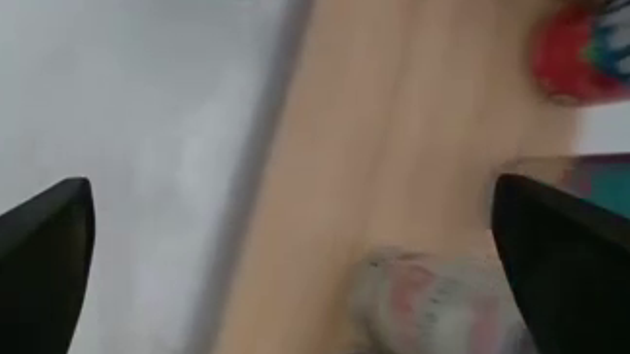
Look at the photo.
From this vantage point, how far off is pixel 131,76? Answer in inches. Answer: 15.3
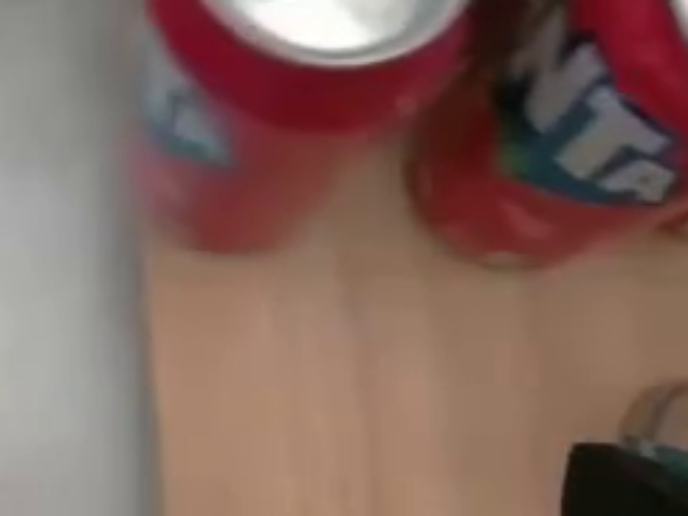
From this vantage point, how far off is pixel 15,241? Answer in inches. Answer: 11.9
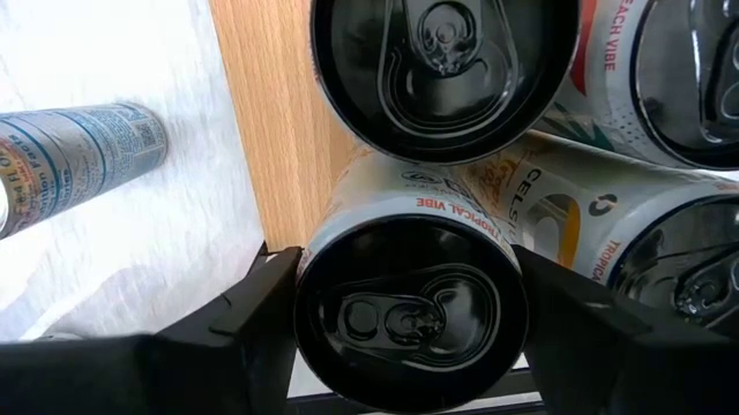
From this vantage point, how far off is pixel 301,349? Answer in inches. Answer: 3.4
